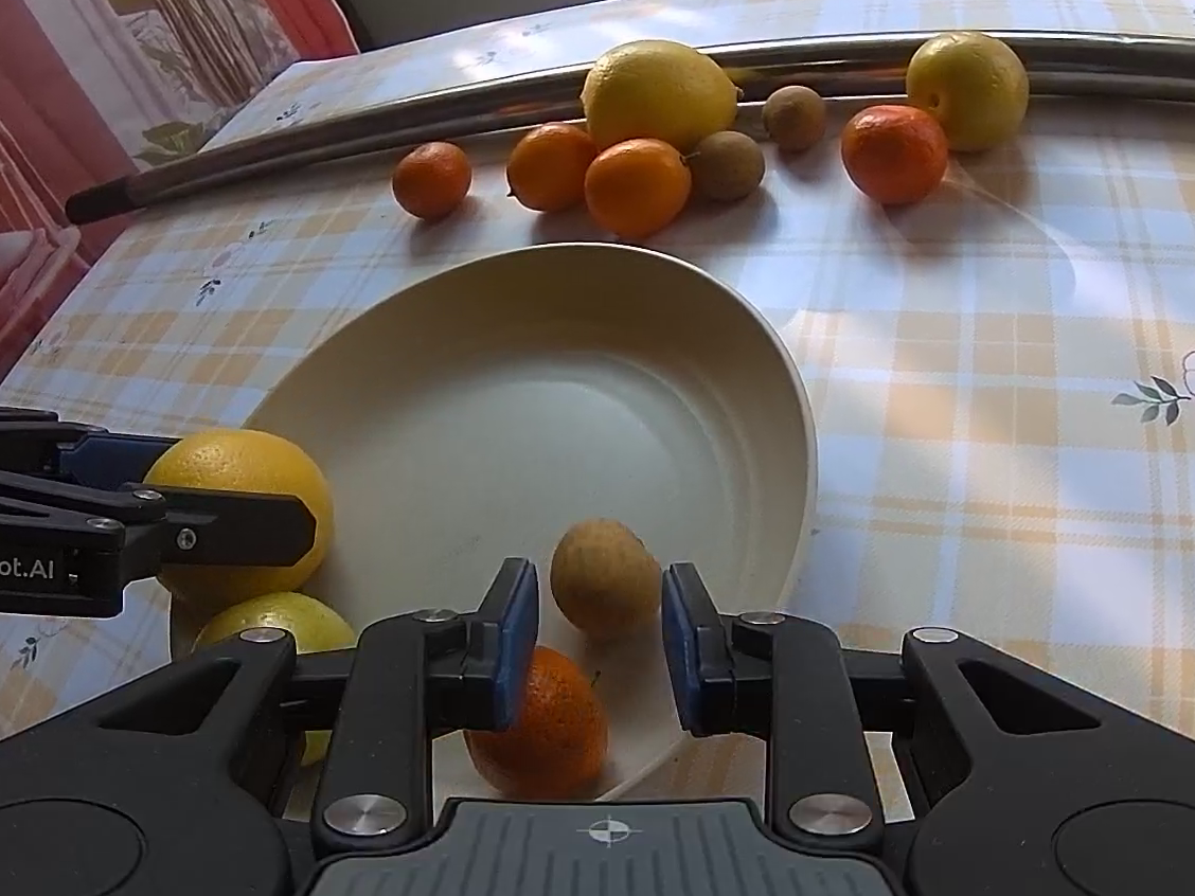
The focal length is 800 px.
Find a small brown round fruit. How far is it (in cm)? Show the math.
Position in the image: (727, 166)
Edge pixels: (691, 174), (763, 158)
Size in pixels = sqrt((763 - 691)^2 + (174 - 158)^2) = 74 px
Physical size ≈ 2.8 cm
Distance from the camera = focal length * physical size / size in pixels = 800 * 2.8 / 74 = 30.3 cm
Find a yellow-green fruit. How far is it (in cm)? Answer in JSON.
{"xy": [662, 90], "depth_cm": 29.0}
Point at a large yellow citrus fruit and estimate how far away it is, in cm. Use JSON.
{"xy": [226, 459], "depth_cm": 20.1}
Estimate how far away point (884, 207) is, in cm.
26.9
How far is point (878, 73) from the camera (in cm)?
29.9
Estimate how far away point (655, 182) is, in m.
0.282
